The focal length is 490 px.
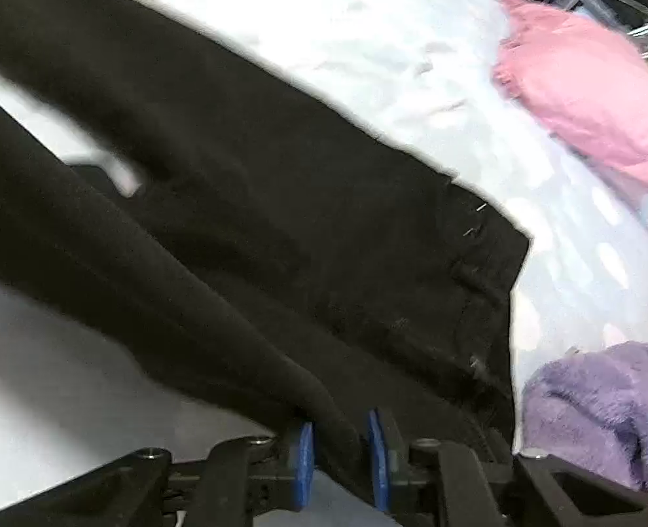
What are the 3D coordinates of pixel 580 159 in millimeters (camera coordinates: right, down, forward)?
(425, -182, 731)

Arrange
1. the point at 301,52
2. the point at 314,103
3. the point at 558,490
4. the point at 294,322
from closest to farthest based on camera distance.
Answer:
the point at 558,490, the point at 294,322, the point at 314,103, the point at 301,52

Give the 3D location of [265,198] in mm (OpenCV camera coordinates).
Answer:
(-41, -45, 337)

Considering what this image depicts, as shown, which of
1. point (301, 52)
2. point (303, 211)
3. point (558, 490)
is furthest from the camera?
point (301, 52)

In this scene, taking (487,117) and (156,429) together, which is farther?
(487,117)

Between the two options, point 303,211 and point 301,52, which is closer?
point 303,211

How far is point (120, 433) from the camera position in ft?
0.77

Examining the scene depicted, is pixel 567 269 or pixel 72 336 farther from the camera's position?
pixel 567 269

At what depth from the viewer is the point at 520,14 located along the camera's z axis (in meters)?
1.06

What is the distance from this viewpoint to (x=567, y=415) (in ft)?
1.13

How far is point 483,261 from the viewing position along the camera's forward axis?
38.8cm

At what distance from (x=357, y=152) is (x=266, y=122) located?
80 millimetres

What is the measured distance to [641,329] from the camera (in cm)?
53.8

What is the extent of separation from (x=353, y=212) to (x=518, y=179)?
31.1 centimetres

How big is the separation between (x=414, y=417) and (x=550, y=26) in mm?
1022

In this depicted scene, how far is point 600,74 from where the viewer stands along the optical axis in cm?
70.6

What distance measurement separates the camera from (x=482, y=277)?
37.9 centimetres

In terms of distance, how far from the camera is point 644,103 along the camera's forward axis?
67.4 cm

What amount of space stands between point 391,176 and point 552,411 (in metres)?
0.23

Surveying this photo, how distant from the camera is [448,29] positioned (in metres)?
0.77

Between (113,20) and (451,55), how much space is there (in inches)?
20.11

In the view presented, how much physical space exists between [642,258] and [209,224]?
669 millimetres

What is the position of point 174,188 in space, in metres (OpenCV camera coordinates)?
(-0.095, -0.048, 0.301)
